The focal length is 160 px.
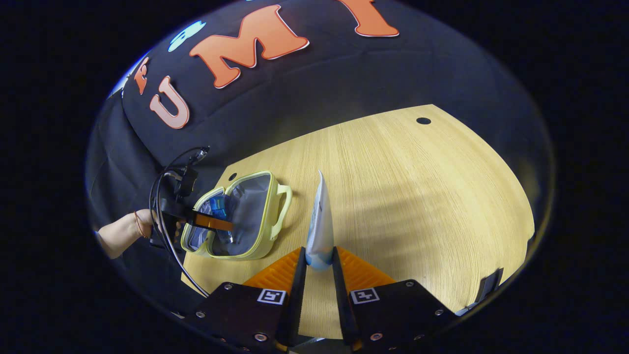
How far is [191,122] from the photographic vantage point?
498mm

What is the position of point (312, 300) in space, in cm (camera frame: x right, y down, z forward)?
(-0.5, 25.7, 21.9)

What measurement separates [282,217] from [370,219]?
197 mm

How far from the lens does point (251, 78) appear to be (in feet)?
1.295

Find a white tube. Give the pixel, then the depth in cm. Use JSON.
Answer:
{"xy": [321, 221], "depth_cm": 12.5}

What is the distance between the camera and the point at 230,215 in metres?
0.448

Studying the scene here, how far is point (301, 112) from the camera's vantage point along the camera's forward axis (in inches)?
21.19

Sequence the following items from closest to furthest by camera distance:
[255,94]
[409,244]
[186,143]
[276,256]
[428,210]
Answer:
[409,244], [428,210], [276,256], [255,94], [186,143]

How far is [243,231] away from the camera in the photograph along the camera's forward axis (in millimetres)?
404

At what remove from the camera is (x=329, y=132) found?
0.594 metres

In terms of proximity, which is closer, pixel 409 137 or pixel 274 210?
pixel 274 210

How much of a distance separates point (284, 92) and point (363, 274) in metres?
0.580

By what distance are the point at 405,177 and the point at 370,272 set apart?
1.030 ft

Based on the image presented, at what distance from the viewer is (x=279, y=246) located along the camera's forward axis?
1.122ft

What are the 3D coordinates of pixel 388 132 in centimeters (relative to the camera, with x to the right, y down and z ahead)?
(24.5, -18.3, 46.3)

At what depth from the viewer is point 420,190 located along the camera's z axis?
0.972 ft

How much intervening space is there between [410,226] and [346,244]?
13.4 cm

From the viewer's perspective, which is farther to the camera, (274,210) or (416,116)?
(416,116)
